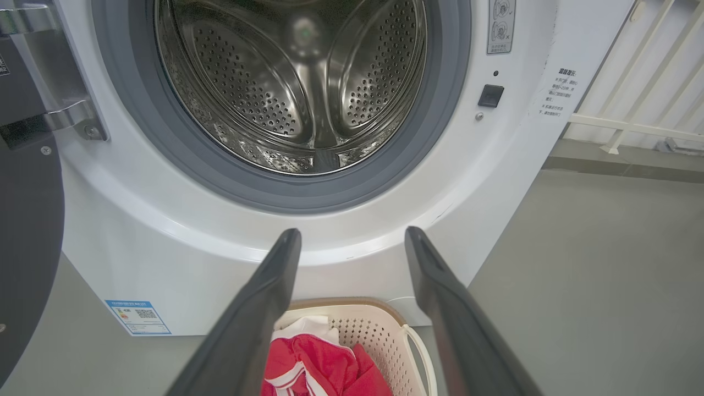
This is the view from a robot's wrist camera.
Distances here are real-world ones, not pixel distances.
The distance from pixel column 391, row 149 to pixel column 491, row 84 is 5.1 inches.
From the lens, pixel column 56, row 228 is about 9.3 inches away.
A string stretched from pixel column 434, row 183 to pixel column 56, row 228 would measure 16.0 inches.
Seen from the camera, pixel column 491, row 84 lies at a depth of 11.1 inches.
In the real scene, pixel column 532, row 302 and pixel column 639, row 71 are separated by 49.4 inches, point to point.
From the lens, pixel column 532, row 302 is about 25.2 inches away.
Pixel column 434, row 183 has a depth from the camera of 13.8 inches.
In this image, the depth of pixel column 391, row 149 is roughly 13.3 inches.
